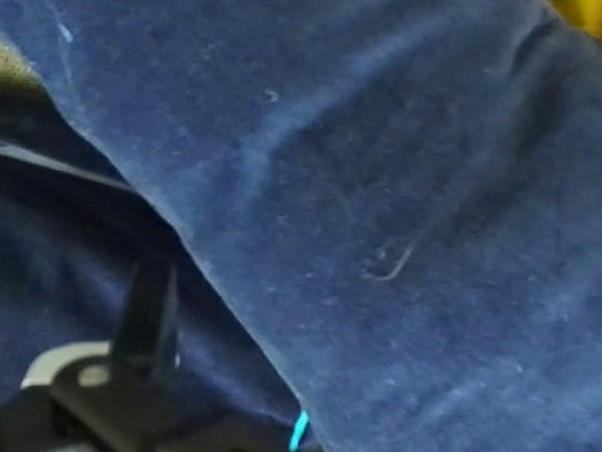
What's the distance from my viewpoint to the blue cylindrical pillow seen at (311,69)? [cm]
23.4
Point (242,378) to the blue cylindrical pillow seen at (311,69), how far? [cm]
21.8
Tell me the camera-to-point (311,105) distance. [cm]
23.4
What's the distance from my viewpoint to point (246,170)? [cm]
24.0
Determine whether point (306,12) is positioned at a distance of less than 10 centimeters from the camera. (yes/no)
no
